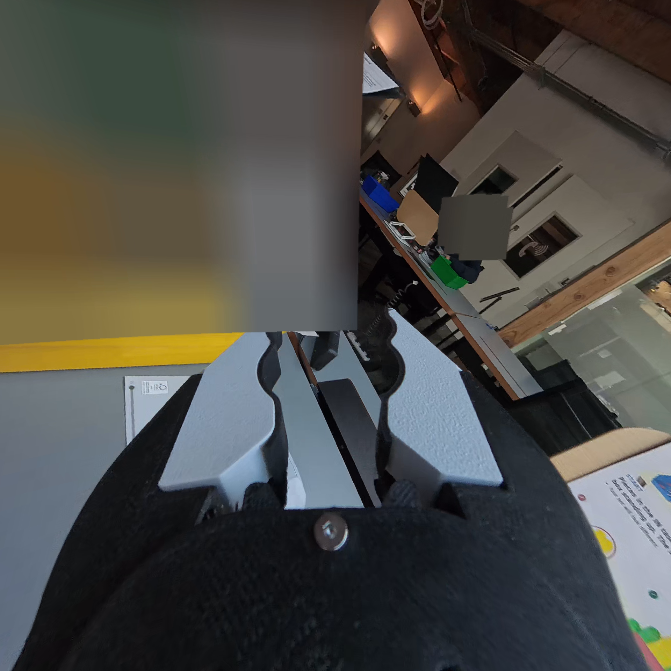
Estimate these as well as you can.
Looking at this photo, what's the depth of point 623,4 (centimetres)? 286.9 cm
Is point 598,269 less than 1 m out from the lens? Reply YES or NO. NO
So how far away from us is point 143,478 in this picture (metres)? 0.062 m
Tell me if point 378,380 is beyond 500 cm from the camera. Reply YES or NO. NO
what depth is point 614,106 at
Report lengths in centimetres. 328.3 cm
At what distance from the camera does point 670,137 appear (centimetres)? 299.4 cm
